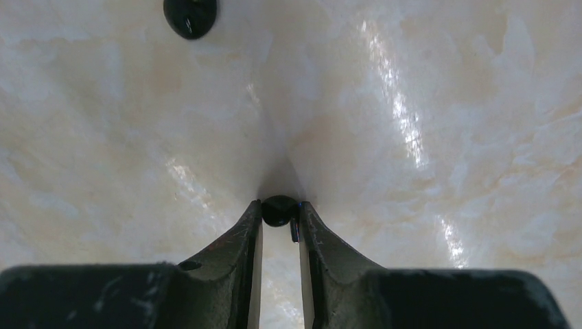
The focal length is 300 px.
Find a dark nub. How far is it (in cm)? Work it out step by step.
Location: (190, 15)
Endpoints: (166, 19), (215, 19)
Apparent span = 215 − 166 = 49 px
Real span ≈ 1.8 cm
Distance from the camera = focal length × real span ÷ apparent span = 300 × 1.8 ÷ 49 = 11.0 cm
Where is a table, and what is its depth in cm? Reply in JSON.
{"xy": [425, 103], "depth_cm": 12.4}
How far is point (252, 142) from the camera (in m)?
0.14
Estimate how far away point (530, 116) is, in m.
0.12
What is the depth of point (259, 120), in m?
0.13
